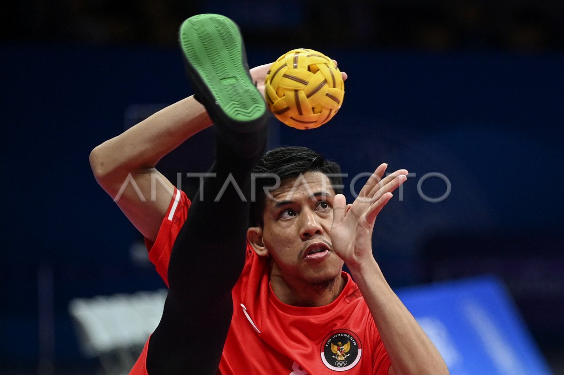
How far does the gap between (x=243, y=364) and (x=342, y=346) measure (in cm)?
47

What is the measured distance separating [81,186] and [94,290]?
133cm

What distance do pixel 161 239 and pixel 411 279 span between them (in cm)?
964

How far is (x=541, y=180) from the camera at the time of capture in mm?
17734

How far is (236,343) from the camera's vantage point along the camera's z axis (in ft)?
22.1

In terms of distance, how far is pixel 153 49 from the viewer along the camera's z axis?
16.2 m

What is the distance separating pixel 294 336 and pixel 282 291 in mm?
400

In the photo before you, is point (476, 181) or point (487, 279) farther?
point (476, 181)

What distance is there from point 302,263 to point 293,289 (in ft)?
1.44

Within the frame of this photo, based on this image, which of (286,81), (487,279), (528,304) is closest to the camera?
(286,81)

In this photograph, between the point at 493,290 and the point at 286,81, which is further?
the point at 493,290

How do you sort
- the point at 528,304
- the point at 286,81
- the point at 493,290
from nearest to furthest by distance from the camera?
1. the point at 286,81
2. the point at 493,290
3. the point at 528,304

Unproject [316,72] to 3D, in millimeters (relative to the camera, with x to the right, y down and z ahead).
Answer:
(144, -479, 5965)

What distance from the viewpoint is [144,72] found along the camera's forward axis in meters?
16.1

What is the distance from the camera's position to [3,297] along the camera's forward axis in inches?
584

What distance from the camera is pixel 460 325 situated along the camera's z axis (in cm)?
1028

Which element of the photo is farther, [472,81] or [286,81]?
[472,81]

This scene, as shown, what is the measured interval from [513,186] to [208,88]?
12.9 m

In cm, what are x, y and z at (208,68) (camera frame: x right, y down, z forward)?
(-27, -43, 522)

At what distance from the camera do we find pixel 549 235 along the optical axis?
56.4ft

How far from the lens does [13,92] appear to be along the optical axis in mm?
15406

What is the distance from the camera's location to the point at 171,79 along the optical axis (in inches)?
637

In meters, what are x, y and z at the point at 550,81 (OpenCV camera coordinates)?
(3.33, -1.31, 17.80)
